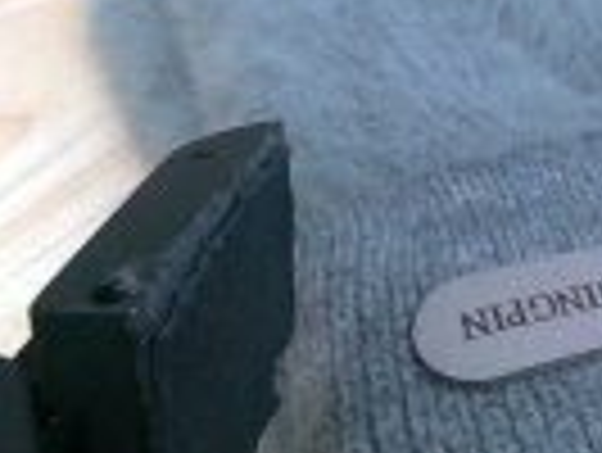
Question: Report the depth value at the point at (x=242, y=391). Answer in a sentence.
Answer: Measured from the camera, the point at (x=242, y=391) is 0.089 m away.

Question: Quick one: the point at (x=359, y=197) or the point at (x=97, y=328), which is farther out from the camera? Answer in a sentence.
Answer: Measured from the camera, the farther of the point at (x=97, y=328) and the point at (x=359, y=197) is the point at (x=359, y=197).

Question: What is the range offset of the point at (x=513, y=38) behind the point at (x=88, y=355)? Answer in a sentence.
Answer: In this image, the point at (x=513, y=38) is behind the point at (x=88, y=355) by roughly 0.091 m.

Question: Estimate the camera's range to the point at (x=364, y=387). Answer in a sentence.
Answer: Seen from the camera, the point at (x=364, y=387) lies at a depth of 0.118 m.

